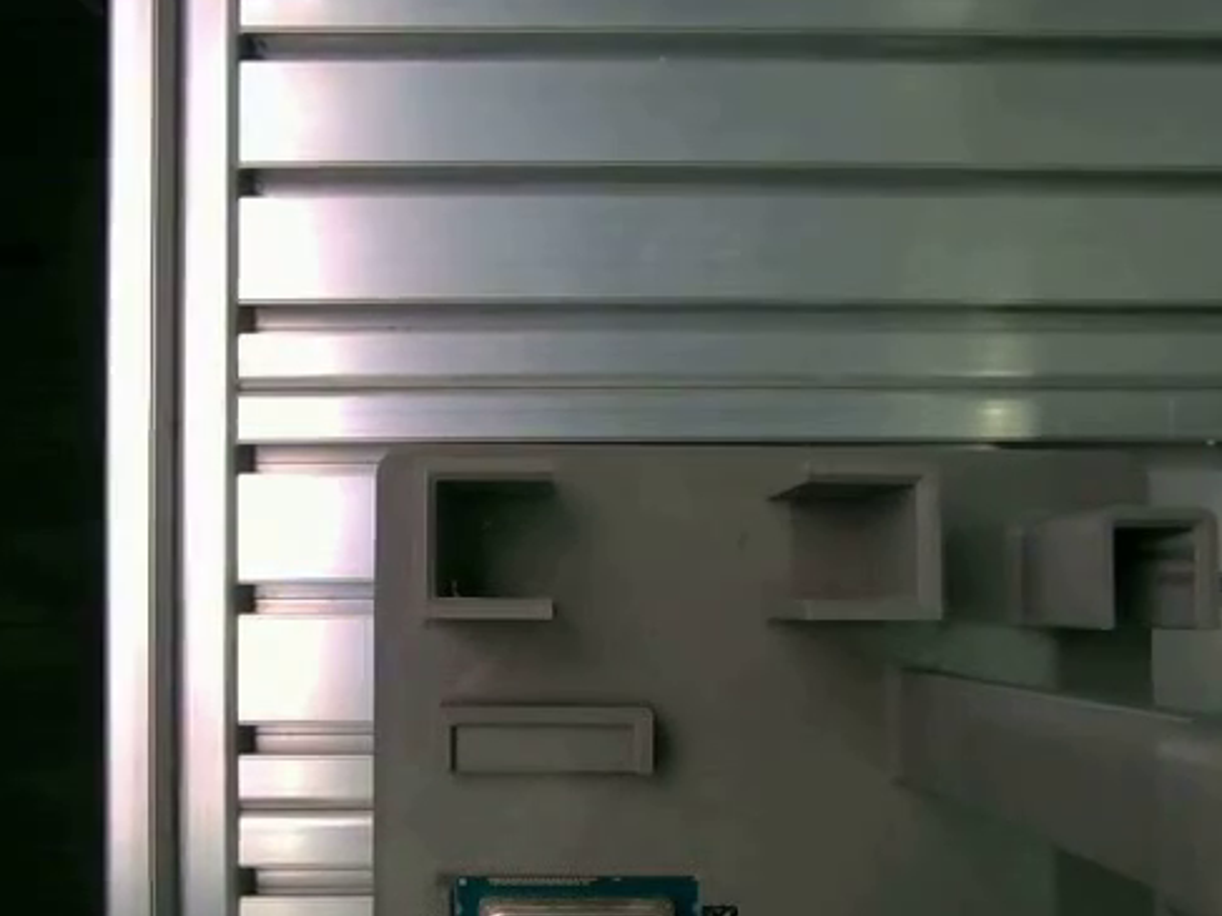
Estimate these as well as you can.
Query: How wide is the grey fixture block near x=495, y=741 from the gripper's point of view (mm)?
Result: 18mm
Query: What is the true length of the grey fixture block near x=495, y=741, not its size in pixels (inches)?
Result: 2.2in
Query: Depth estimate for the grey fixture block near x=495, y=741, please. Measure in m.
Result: 0.266m
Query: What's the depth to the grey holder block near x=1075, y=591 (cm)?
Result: 24.8cm
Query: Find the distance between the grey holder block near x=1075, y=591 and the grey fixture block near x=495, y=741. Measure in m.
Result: 0.153m
